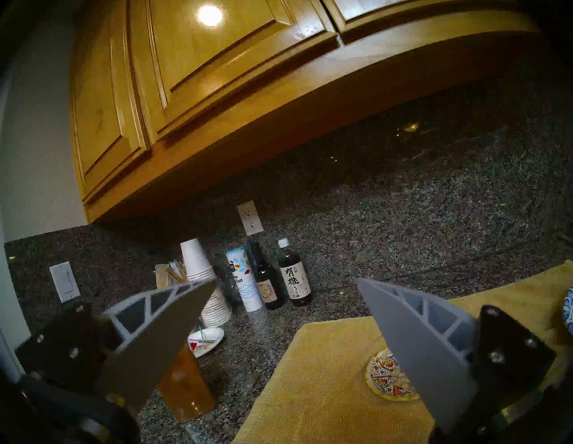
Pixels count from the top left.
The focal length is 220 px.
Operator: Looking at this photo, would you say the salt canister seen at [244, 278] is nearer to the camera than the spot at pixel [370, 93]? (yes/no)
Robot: no
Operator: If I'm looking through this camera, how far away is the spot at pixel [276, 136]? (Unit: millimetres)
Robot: 505
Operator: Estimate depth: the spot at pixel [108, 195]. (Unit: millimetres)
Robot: 579
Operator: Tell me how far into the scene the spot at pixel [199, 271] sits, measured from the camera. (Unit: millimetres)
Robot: 668
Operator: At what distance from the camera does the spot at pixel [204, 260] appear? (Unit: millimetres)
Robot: 684
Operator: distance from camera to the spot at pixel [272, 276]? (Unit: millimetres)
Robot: 668
